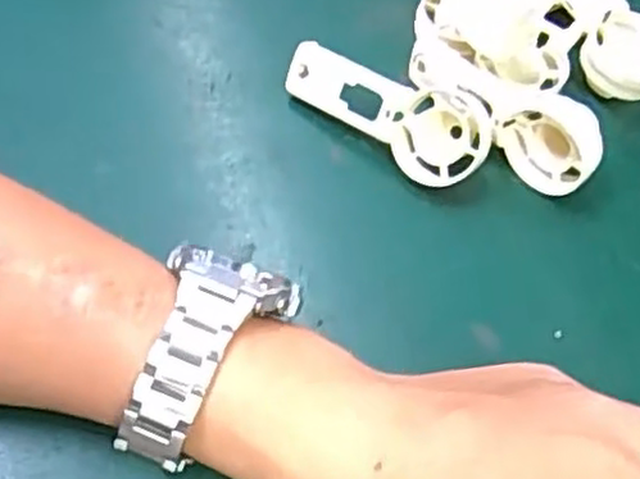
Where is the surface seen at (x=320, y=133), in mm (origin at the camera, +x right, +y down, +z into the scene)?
(0, -46, 378)

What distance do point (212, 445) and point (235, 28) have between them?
0.215 metres

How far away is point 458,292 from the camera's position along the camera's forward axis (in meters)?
0.345

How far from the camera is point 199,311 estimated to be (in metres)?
0.275

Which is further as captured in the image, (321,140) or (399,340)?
(321,140)

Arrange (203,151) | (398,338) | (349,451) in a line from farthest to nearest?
(203,151) → (398,338) → (349,451)

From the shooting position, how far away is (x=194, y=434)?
263mm

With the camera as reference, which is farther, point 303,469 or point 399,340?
point 399,340

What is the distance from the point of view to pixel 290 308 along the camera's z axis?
295 mm

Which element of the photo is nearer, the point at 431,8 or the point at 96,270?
the point at 96,270

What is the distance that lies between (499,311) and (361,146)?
0.092 metres

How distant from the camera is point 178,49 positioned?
39.8cm

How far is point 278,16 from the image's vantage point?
0.408m

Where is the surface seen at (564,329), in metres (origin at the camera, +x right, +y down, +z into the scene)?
(0.096, 0.036, 0.341)

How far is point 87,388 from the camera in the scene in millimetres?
281

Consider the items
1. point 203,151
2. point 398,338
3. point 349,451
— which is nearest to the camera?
point 349,451

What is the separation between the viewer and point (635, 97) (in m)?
0.383

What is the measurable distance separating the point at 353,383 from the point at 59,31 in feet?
0.757

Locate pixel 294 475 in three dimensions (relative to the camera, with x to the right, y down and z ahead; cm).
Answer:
(-0.8, 7.2, 26.1)

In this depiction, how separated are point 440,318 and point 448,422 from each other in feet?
0.273

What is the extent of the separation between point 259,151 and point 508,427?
17.4cm

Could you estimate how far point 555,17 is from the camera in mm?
389

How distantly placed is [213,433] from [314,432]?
0.102ft
